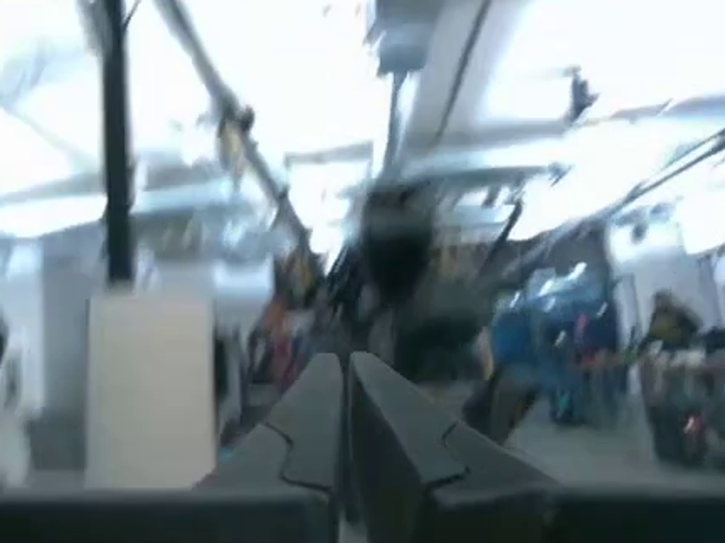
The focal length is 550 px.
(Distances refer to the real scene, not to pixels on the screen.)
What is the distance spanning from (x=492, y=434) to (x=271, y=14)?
148.39 inches

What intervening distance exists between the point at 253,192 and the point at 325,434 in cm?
534.7

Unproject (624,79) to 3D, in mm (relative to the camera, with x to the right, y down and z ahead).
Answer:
(2003, -1482, 4515)

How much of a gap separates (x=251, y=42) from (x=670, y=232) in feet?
14.449

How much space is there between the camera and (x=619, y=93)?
4.643 m

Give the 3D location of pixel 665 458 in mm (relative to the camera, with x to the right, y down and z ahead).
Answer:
(2606, 1630, 5048)

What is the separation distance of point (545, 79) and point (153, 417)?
4414mm

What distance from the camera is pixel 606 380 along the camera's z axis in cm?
577.0

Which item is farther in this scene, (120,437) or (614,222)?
(614,222)

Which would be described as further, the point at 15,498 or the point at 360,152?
the point at 360,152

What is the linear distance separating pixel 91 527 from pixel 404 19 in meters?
3.430

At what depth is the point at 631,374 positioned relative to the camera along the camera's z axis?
18.522ft

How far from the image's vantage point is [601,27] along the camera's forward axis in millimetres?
4016

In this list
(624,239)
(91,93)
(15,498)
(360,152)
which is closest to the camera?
(15,498)

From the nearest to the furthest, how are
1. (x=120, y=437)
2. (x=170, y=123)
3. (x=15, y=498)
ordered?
(x=15, y=498) → (x=120, y=437) → (x=170, y=123)

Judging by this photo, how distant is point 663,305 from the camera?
18.377 ft

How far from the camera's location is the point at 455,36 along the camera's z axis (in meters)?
3.841

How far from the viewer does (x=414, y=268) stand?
456 millimetres

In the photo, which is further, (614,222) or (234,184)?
(614,222)

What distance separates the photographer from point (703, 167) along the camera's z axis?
5.526m

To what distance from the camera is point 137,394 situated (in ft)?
1.991

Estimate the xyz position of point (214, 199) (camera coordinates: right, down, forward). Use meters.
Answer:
(-1.480, -0.717, 5.295)

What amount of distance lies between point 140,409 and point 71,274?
4.804 metres
